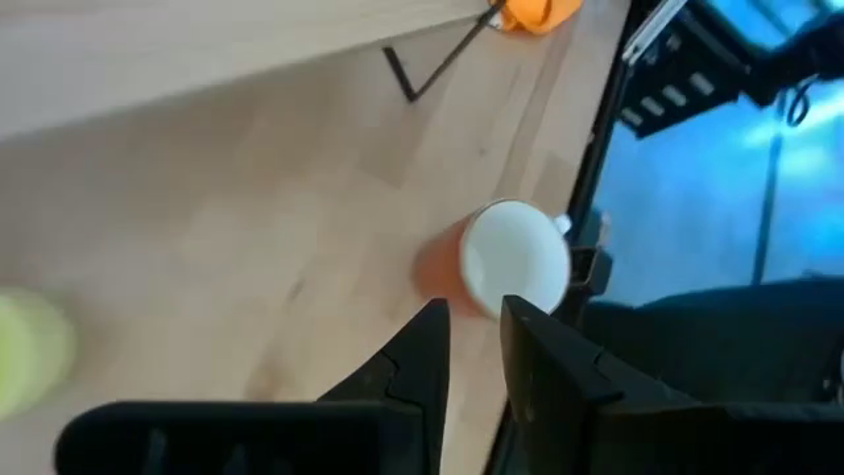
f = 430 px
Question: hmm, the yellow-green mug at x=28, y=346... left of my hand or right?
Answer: Left.

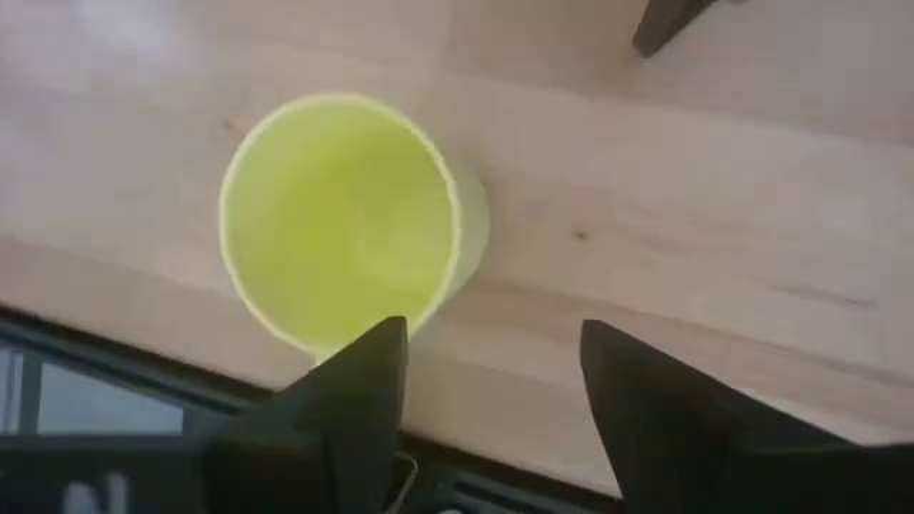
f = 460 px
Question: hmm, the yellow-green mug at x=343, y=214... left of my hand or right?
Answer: Left.

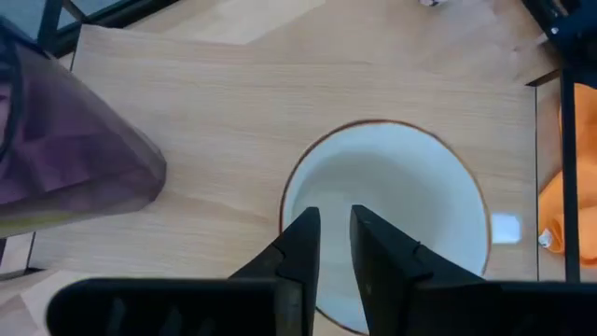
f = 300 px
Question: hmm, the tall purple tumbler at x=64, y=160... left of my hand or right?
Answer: Left.

